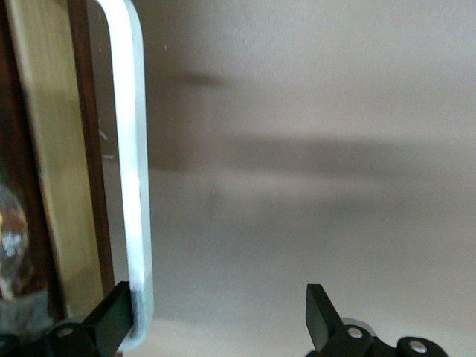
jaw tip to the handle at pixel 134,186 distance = 8.3 centimeters
